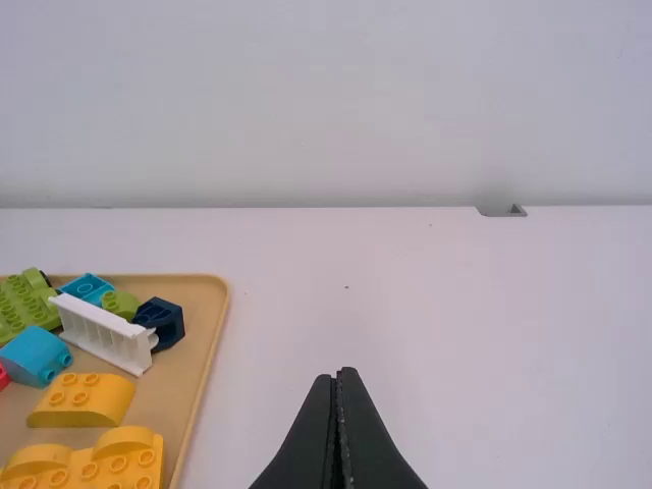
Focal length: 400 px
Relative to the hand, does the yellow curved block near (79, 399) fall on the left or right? Relative to the end effector, the yellow curved block near (79, 399) falls on the left.
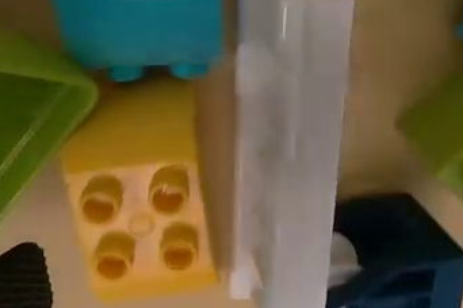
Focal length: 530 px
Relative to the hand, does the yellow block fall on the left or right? Relative to the end effector, the yellow block falls on the left.
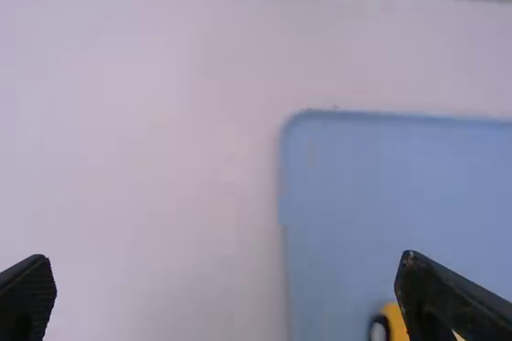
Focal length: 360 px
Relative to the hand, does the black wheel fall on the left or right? Relative to the end effector, the black wheel falls on the right.
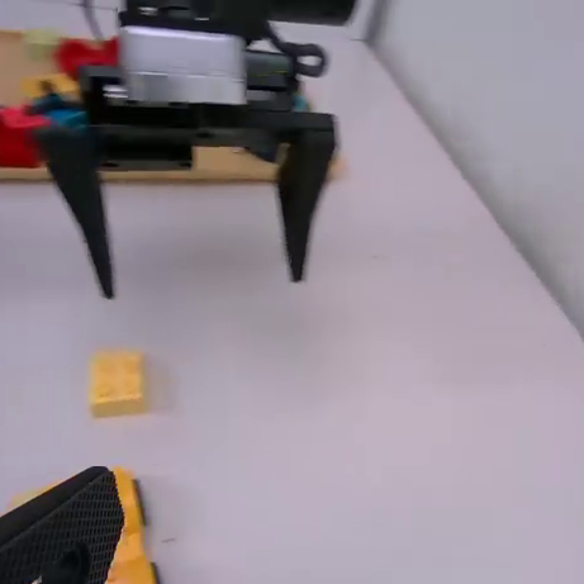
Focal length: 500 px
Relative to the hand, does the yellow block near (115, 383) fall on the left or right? Relative to the end effector, the yellow block near (115, 383) falls on the left.
